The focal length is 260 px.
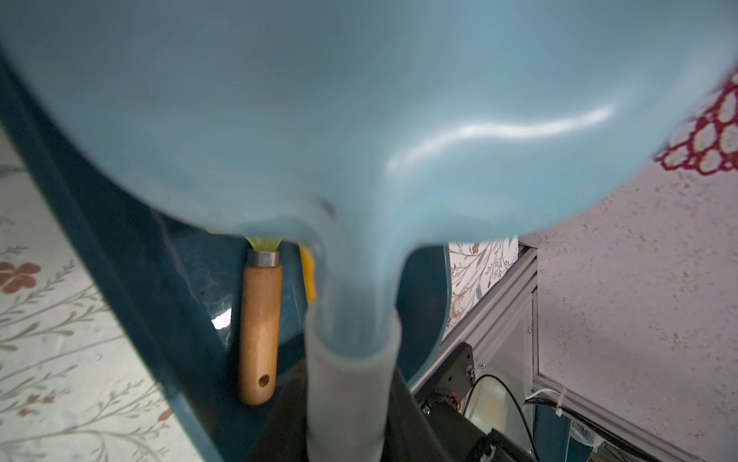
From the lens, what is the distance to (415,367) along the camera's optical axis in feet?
0.602

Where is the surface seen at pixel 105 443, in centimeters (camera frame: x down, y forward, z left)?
(10.3, 12.5, 13.6)

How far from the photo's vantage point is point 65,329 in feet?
0.356

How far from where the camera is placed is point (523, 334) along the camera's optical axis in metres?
0.479

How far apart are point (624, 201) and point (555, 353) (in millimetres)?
312

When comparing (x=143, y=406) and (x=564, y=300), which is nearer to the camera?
(x=143, y=406)

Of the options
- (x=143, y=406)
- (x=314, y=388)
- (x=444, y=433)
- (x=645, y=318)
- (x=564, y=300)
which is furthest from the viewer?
(x=564, y=300)

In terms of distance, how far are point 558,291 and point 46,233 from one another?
1.960ft

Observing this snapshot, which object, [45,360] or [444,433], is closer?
[45,360]

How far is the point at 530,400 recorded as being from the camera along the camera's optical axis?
0.563 meters

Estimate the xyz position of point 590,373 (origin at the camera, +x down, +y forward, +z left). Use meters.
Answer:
(0.242, 0.505, -0.400)

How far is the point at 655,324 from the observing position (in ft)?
1.333

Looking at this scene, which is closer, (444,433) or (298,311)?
(298,311)

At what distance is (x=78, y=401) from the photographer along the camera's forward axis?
0.115 metres

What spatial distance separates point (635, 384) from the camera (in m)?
0.466

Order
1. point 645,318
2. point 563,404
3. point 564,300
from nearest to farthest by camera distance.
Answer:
point 645,318 < point 564,300 < point 563,404

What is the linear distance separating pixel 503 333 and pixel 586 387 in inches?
10.26

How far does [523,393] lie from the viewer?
0.544 m

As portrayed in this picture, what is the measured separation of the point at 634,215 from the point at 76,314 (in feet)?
1.766

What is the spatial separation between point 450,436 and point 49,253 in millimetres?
349

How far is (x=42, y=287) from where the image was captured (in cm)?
10.2

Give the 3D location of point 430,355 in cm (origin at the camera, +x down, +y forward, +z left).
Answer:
(8.3, 18.9, -4.2)

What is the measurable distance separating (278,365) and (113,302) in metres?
0.117
